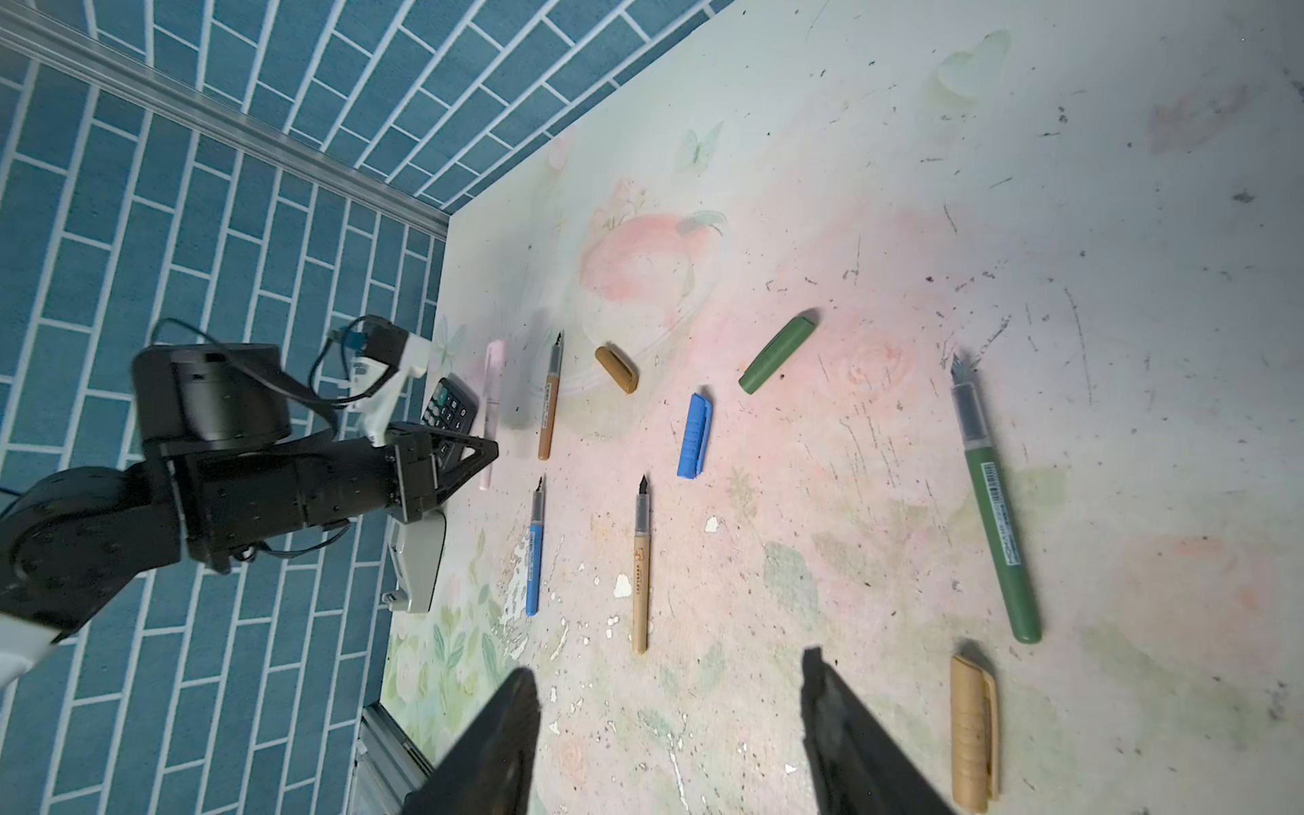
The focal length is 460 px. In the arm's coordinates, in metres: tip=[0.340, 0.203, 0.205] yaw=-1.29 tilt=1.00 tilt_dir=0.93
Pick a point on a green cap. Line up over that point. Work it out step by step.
Green cap: pixel (776, 354)
Where the gripper would land: (919, 613)
Gap right in the image ≈ -0.059 m
Gap up in the image ≈ 0.144 m
Image right, in the arm's axes = (cos(yaw), sin(yaw)) = (cos(-1.29), sin(-1.29)) = (0.277, -0.961)
Image up, in the arm's axes = (-sin(yaw), cos(yaw)) = (0.961, 0.277)
Move = gap right × image right + gap up × image up = -0.059 × (0.277, -0.961) + 0.144 × (0.961, 0.277) = (0.122, 0.097) m
Target = tip + move = (0.340, 0.203) + (0.122, 0.097) = (0.462, 0.300) m
Distance to move = √(0.122² + 0.097²) = 0.156 m
Lined up already (within 0.02 m)? 0.156 ≥ 0.02, so no
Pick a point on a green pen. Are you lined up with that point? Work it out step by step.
Green pen: pixel (995, 508)
Where the gripper would land: (919, 613)
Gap right in the image ≈ 0.041 m
Gap up in the image ≈ 0.045 m
Image right, in the arm's axes = (cos(yaw), sin(yaw)) = (cos(-1.29), sin(-1.29)) = (0.277, -0.961)
Image up, in the arm's axes = (-sin(yaw), cos(yaw)) = (0.961, 0.277)
Move = gap right × image right + gap up × image up = 0.041 × (0.277, -0.961) + 0.045 × (0.961, 0.277) = (0.055, -0.027) m
Target = tip + move = (0.340, 0.203) + (0.055, -0.027) = (0.395, 0.176) m
Distance to move = √(0.055² + (-0.027)²) = 0.061 m
Lined up (within 0.02 m)? 0.061 ≥ 0.02, so no
